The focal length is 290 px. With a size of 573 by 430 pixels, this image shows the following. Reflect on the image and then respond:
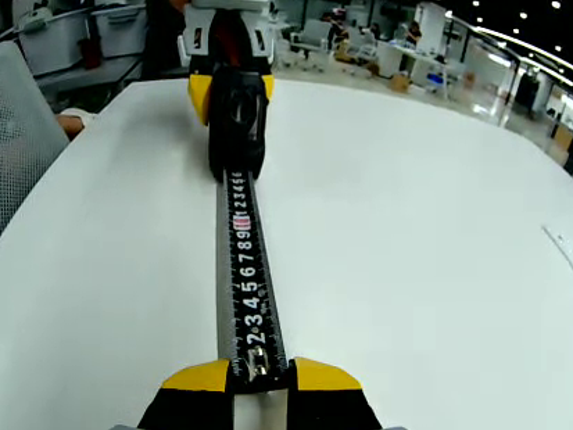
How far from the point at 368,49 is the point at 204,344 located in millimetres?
5303

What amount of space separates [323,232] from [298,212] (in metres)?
0.027

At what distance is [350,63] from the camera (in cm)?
445.9

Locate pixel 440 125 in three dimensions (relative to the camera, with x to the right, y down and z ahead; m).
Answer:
(0.314, -0.178, 0.517)

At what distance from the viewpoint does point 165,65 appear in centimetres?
101.9

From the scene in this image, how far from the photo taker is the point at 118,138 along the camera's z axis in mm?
298

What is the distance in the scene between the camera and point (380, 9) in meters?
4.556

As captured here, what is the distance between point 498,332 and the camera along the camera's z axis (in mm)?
156

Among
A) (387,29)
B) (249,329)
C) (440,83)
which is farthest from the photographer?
(387,29)

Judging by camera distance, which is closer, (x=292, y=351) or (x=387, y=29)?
(x=292, y=351)

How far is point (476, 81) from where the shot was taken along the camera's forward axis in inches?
168.25

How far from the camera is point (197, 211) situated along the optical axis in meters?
0.216

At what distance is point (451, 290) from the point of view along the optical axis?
186 mm

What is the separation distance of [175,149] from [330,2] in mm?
5951

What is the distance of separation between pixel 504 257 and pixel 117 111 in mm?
518

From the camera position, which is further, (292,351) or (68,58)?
(68,58)

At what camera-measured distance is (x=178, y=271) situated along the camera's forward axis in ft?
0.555

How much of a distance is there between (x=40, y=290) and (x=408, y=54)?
5074mm

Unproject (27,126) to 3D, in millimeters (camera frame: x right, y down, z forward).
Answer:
(-275, -96, 213)

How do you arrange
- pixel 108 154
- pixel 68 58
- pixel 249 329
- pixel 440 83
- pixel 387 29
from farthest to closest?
pixel 387 29
pixel 440 83
pixel 68 58
pixel 108 154
pixel 249 329

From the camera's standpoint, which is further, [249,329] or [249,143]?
[249,143]

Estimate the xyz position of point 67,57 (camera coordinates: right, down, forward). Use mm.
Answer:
(-975, -724, 913)

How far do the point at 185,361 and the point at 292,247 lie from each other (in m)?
0.105
